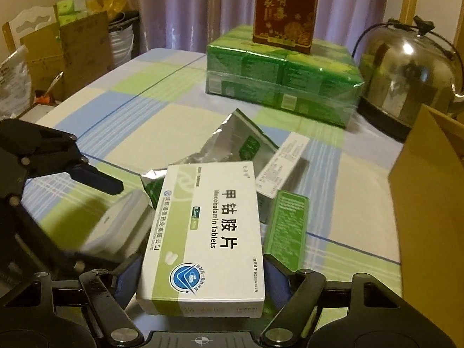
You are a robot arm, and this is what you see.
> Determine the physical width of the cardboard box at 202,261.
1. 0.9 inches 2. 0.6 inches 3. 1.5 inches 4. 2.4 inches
4
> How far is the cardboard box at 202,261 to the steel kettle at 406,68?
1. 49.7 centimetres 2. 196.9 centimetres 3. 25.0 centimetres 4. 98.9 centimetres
1
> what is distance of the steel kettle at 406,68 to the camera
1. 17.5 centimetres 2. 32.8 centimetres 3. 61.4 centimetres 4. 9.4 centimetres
2
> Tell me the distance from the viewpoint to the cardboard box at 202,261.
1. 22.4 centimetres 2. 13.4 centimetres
2
